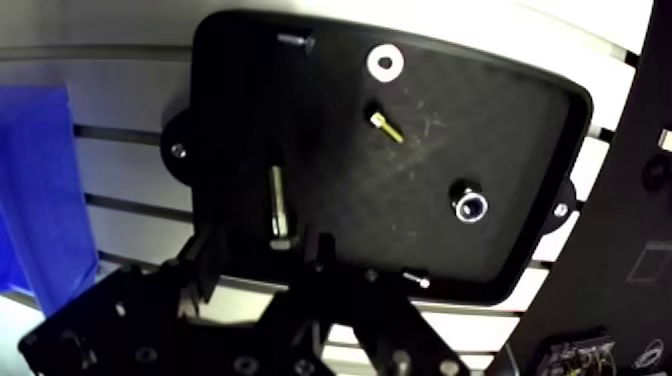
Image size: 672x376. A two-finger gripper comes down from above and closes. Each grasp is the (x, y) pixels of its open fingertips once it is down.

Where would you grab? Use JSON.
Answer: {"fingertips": [[357, 144], [408, 107]]}

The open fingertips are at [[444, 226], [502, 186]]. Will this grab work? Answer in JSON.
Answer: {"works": true}

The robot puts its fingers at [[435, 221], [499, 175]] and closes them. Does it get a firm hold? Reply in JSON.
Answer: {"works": true}

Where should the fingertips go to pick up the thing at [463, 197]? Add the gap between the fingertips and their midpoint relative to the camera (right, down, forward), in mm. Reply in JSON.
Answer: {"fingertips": [[435, 214], [497, 183]], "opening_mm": 39, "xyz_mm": [75, 0, 203]}

